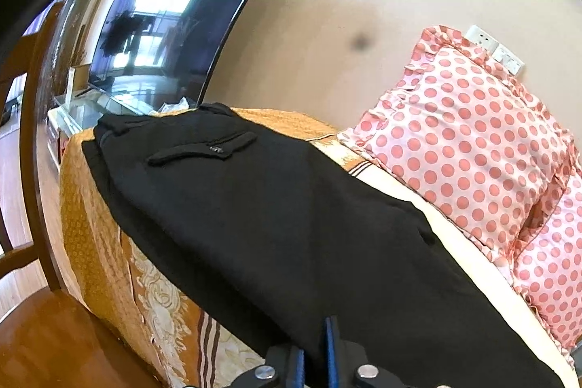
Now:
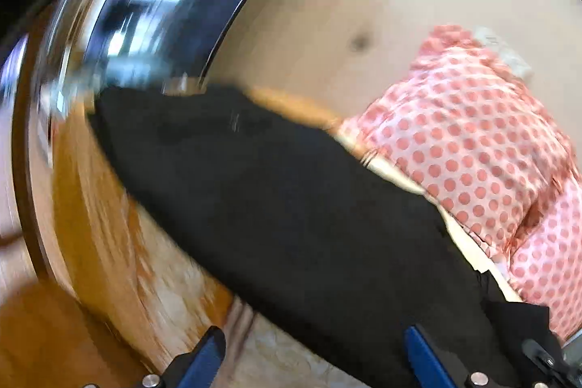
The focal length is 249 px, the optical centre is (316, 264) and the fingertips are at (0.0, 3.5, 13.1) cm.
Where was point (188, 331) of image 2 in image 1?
[177, 340]
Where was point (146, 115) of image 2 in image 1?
[134, 143]
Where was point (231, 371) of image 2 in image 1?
[212, 375]
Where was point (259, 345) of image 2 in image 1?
[228, 353]
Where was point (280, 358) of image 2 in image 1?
[244, 364]
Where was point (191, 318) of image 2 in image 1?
[177, 329]
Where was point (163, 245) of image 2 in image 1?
[149, 266]
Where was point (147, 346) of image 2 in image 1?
[151, 355]
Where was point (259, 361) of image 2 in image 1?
[230, 366]
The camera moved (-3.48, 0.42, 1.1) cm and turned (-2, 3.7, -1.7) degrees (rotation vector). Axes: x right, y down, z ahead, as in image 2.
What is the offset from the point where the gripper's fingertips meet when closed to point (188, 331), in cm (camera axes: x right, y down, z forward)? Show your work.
Match in image 1: (177, 340)
Lens distortion: too large to triangulate
Estimated depth ≈ 15.3 cm
Right of the camera ≈ -9.0 cm
Down from the camera ≈ 4.7 cm
Offset = (right, down, depth) − fingertips = (-9.0, 4.7, 15.3) − (0.0, 3.5, 13.1) = (-9.0, 1.2, 2.2) cm
Between the fingers? no
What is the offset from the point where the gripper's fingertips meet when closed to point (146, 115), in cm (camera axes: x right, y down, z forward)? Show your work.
Match in image 1: (134, 143)
Lens distortion: too large to triangulate
Estimated depth ≈ 11.6 cm
Right of the camera ≈ -11.6 cm
Down from the camera ≈ -10.1 cm
Offset = (right, down, depth) − fingertips = (-11.6, -10.1, 11.6) − (0.0, 3.5, 13.1) = (-11.6, -13.6, -1.5) cm
Between the fingers? no
